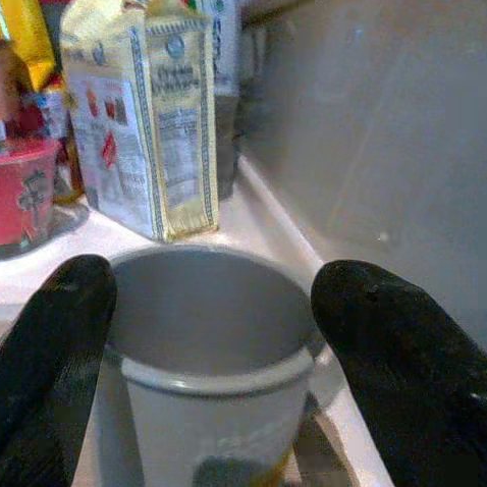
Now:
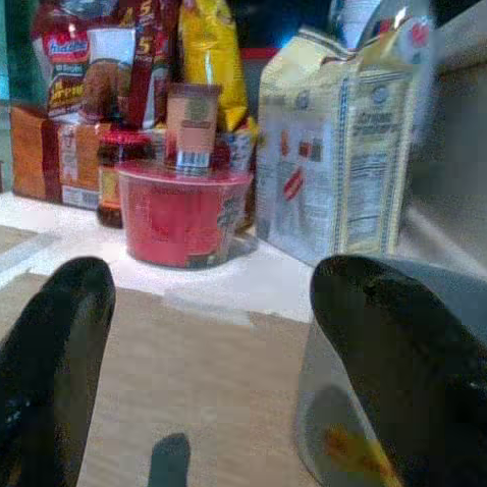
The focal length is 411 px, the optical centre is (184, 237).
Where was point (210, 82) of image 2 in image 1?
[0, 31]
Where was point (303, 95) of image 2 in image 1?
[98, 49]
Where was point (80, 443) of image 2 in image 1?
on the gripper
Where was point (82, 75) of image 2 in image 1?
out of view
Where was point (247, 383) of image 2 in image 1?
hidden
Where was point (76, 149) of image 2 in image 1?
out of view
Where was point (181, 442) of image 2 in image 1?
out of view
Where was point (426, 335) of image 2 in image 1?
on the gripper
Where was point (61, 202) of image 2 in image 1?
out of view
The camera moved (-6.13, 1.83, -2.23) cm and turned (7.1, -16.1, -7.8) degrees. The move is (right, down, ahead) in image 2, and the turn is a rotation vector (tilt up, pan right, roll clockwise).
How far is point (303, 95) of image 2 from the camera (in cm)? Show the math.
In image 1: (98, 49)
Lens distortion: small
Without the rotation = (98, 49) rotated by (-7.1, 16.1, 7.8) degrees = (237, 108)
Parallax in x = 237 − 303 = -66 px
Pixels from centre = 237 − 184 = 53 px
Depth = (focal length × move right − pixels from centre × move ahead) / parallax = (411 × (-6.13) − 53 × (-2.23)) / (-66) = (-2519.43 − (-118.19)) / (-66) = -2401.24 / (-66) = 36.4 cm
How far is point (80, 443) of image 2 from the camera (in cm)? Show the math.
In image 1: it moves with the camera, so can't triangulate
Estimated depth ≈ 7.8 cm
